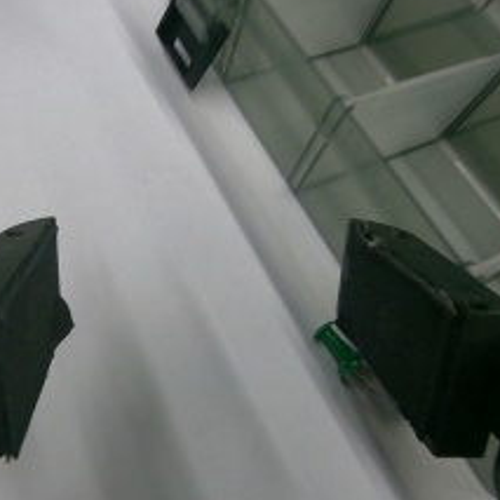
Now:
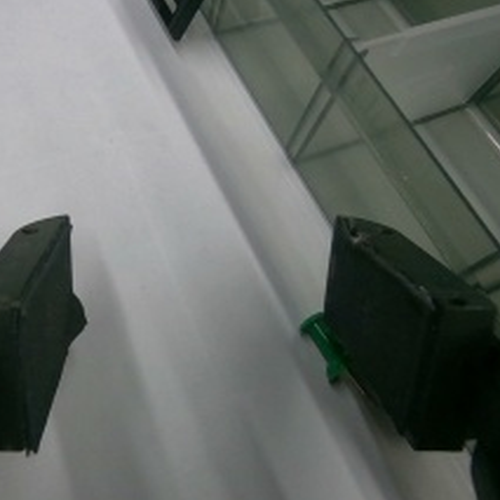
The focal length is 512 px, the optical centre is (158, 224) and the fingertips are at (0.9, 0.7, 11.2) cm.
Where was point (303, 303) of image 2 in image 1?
[309, 315]
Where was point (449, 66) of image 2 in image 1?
[423, 110]
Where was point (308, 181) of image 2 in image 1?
[307, 208]
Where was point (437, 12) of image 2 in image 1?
[412, 60]
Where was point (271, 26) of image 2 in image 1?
[270, 75]
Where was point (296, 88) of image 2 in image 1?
[294, 128]
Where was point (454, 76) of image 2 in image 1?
[428, 117]
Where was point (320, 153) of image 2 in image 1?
[317, 184]
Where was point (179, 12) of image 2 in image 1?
[194, 67]
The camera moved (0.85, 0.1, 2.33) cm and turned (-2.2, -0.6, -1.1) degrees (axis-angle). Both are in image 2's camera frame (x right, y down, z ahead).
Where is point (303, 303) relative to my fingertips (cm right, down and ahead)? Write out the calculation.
Same point in image 1: (309, 315)
Lens distortion: small
Without the rotation = (309, 315) rotated by (2.2, 0.6, 1.1) degrees = (312, 298)
Parallax in x = 312 - 303 = 9 px, too small to triangulate
Depth by eye ≈ 12.0 cm
Right of the camera = (x - centre x) × depth / focal length = (303 - 158) × 12.0 / 512 = 3.4 cm
Down from the camera = (y - centre y) × depth / focal length = (303 - 224) × 12.0 / 512 = 1.9 cm
From the fingertips = (right, down, depth) - fingertips = (3.4, 1.9, 12.0) - (0.9, 0.7, 11.2) = (2.5, 1.2, 0.8) cm
Would closing now pinch that exact spot? maybe
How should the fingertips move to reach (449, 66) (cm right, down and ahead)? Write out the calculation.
Same point in image 1: (423, 110)
Lens distortion: small
Without the rotation = (423, 110) rotated by (2.2, 0.6, 1.1) degrees = (435, 94)
Parallax in y = 94 - 66 = 28 px
Pixels from centre = 94 - 224 = -130 px
Depth = (focal length × move down - pixels from centre × move ahead) / parallax = (512 × 0.1 - (-130) × 2.33) / 28 = (51.2 - (-302.9)) / 28 = 354.1 / 28 = 12.6 cm
Right of the camera = (x - centre x) × depth / focal length = (449 - 158) × 12.6 / 512 = 7.2 cm
Down from the camera = (y - centre y) × depth / focal length = (66 - 224) × 12.6 / 512 = -3.9 cm
From the fingertips = (right, down, depth) - fingertips = (7.2, -3.9, 12.6) - (0.9, 0.7, 11.2) = (6.3, -4.6, 1.4) cm
Would closing now pinch that exact spot? no
